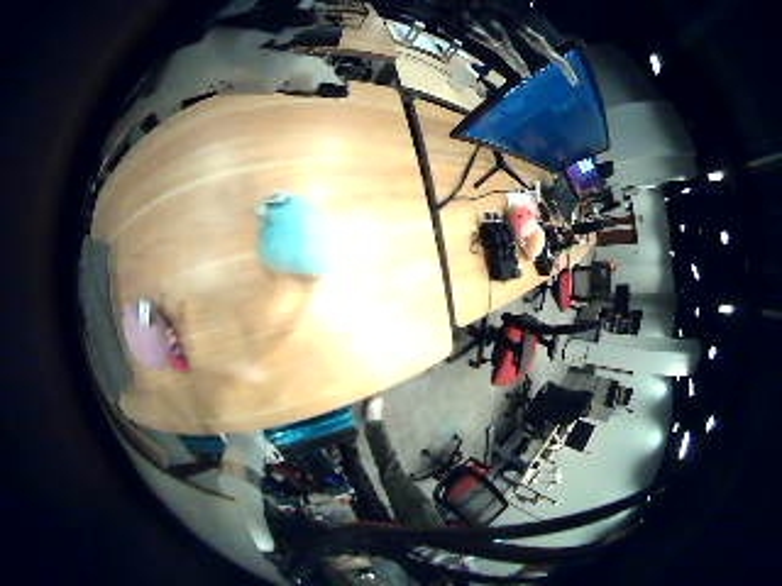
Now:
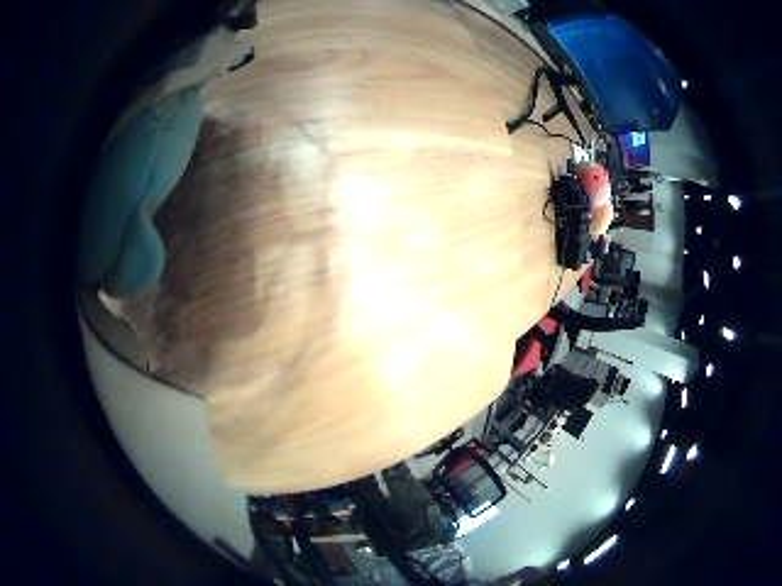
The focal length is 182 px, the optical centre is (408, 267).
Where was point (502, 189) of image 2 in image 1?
[425, 243]
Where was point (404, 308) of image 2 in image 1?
[385, 287]
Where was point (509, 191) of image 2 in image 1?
[429, 243]
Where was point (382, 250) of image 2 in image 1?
[377, 267]
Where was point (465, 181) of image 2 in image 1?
[406, 243]
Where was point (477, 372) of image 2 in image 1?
[424, 328]
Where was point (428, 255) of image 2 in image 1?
[393, 269]
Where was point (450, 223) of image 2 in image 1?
[401, 258]
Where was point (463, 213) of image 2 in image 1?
[406, 254]
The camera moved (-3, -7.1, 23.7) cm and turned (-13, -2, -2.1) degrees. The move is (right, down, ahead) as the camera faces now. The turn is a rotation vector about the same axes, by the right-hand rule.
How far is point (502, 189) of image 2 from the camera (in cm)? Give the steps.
Same point in image 1: (425, 243)
Lens distortion: too large to triangulate
Depth ≈ 14.7 cm
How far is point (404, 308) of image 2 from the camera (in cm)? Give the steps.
Same point in image 1: (385, 287)
Lens distortion: small
With the camera's turn undone = (385, 287) rotated by (13, 2, 2.1) degrees = (391, 245)
Disparity in y = 245 − 308 = -63 px
Pixels from centre = 245 − 267 = -22 px
Depth = (focal length × move down − pixels from centre × move ahead) / disparity = (182 × (-7.1) − (-22) × 23.7) / (-63) = (-1292.2 − (-521.4)) / (-63) = -770.8 / (-63) = 12.2 cm
